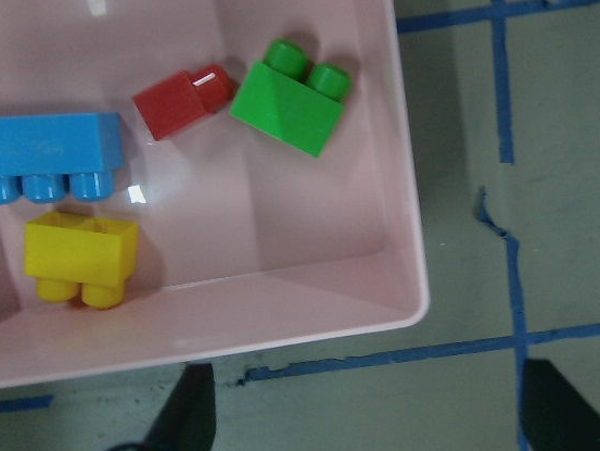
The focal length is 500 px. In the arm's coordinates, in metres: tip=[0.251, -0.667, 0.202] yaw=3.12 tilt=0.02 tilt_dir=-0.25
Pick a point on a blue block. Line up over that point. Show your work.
Blue block: at (35, 157)
Where the gripper would land: (350, 246)
Offset right in the image ≈ -0.199 m
Offset up in the image ≈ 0.069 m
Image right, in the arm's axes = (cos(yaw), sin(yaw)) = (cos(3.12), sin(3.12)) = (-1.000, 0.022)
Image up, in the arm's axes = (-sin(yaw), cos(yaw)) = (-0.022, -1.000)
Move = offset right × image right + offset up × image up = -0.199 × (-1.000, 0.022) + 0.069 × (-0.022, -1.000) = (0.197, -0.073) m
Goal = tip + move = (0.251, -0.667) + (0.197, -0.073) = (0.448, -0.740) m
Length of the move = √(0.197² + (-0.073)²) = 0.210 m
Lined up to begin with (within 0.02 m)? 0.210 ≥ 0.02, so no
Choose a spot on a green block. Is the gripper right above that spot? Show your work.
Green block: at (300, 113)
Where the gripper would land: (350, 246)
Offset right in the image ≈ -0.032 m
Offset up in the image ≈ 0.093 m
Image right, in the arm's axes = (cos(yaw), sin(yaw)) = (cos(3.12), sin(3.12)) = (-1.000, 0.022)
Image up, in the arm's axes = (-sin(yaw), cos(yaw)) = (-0.022, -1.000)
Move = offset right × image right + offset up × image up = -0.032 × (-1.000, 0.022) + 0.093 × (-0.022, -1.000) = (0.030, -0.094) m
Goal = tip + move = (0.251, -0.667) + (0.030, -0.094) = (0.281, -0.761) m
Length of the move = √(0.030² + (-0.094)²) = 0.099 m
Lined up (within 0.02 m)? 0.099 ≥ 0.02, so no
